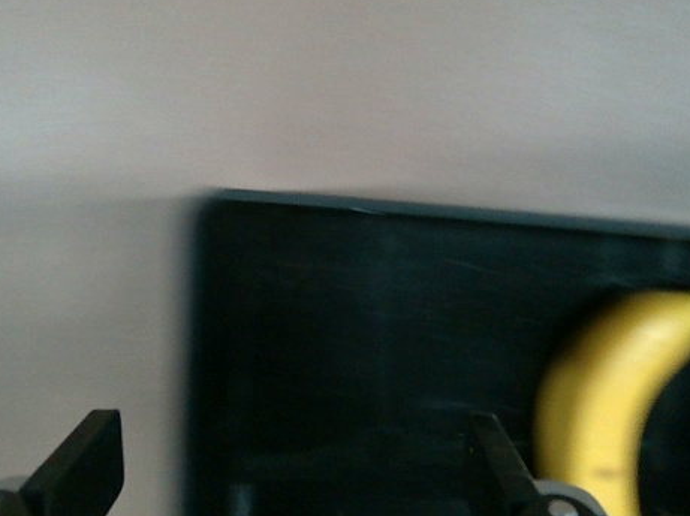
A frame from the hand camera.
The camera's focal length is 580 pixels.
1. Compute the distance along the gripper's forward axis from the finger tips to the banana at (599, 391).
10.8cm
2. how much left or right till im lined up with the banana
Right 13.8cm
